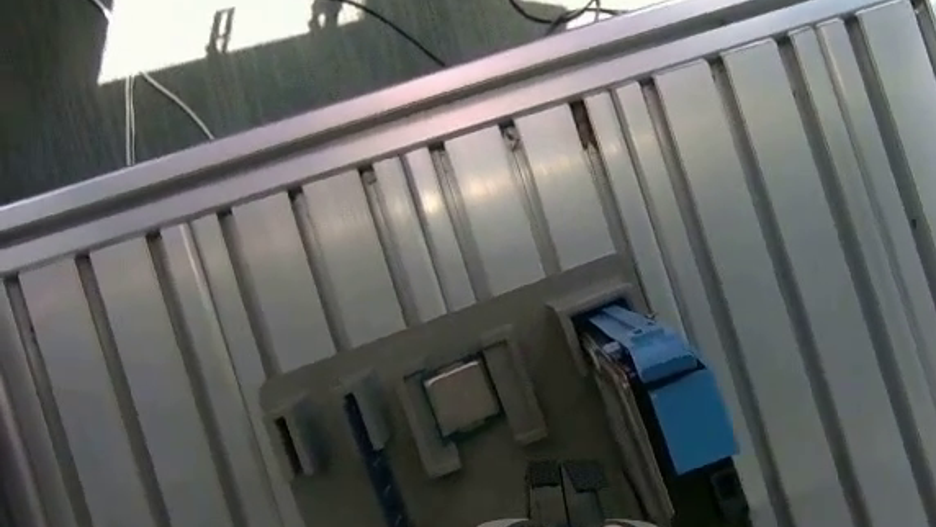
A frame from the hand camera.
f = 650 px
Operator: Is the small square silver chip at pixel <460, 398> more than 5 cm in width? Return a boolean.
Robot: false
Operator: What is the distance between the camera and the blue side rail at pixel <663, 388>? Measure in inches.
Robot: about 7.5 in
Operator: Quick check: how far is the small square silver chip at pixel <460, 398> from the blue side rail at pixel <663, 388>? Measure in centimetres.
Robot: about 16.2 cm
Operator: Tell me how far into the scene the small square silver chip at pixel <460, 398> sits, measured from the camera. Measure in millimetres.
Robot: about 330 mm
